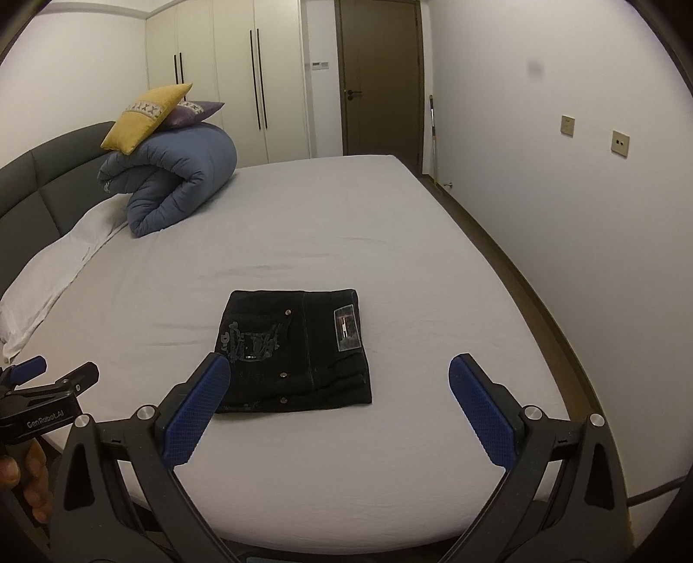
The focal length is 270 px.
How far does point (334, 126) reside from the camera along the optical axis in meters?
3.077

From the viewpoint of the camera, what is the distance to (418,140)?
3.305 metres

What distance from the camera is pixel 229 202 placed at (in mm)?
1085

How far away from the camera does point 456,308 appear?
0.451 meters

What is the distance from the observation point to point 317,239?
70.0 cm

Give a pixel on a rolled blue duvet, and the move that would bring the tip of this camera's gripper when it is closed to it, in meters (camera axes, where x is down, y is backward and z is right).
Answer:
(173,182), offset (-0.523, -0.885, -0.765)

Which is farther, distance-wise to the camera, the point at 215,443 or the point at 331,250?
the point at 331,250

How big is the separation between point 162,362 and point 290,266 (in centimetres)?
34.6

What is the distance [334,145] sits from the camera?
10.584 feet

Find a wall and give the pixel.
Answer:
(585,217)

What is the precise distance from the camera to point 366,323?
1.455ft

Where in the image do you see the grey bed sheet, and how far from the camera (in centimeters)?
[329,225], 76.1 centimeters

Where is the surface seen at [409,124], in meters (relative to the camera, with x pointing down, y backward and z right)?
(-2.241, -3.151, 0.966)

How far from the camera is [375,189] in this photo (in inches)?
39.71

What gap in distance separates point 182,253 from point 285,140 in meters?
2.730

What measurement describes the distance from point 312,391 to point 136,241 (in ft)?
3.480

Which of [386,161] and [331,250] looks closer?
[331,250]

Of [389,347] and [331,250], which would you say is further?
[331,250]

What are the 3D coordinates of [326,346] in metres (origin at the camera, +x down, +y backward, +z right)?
(0.087, -0.393, -0.019)

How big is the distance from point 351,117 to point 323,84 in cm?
59.1
